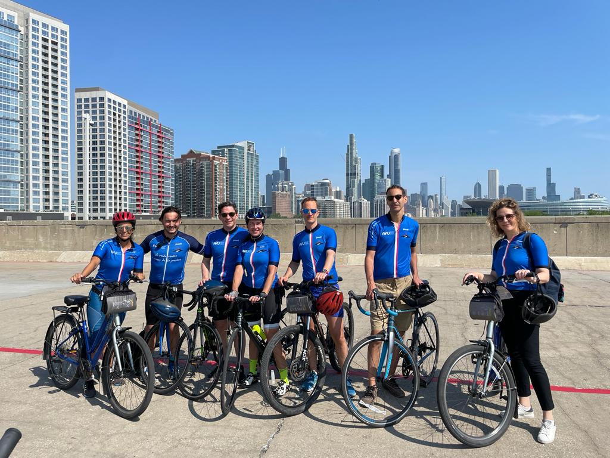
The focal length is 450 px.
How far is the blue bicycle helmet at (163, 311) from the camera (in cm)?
436.7
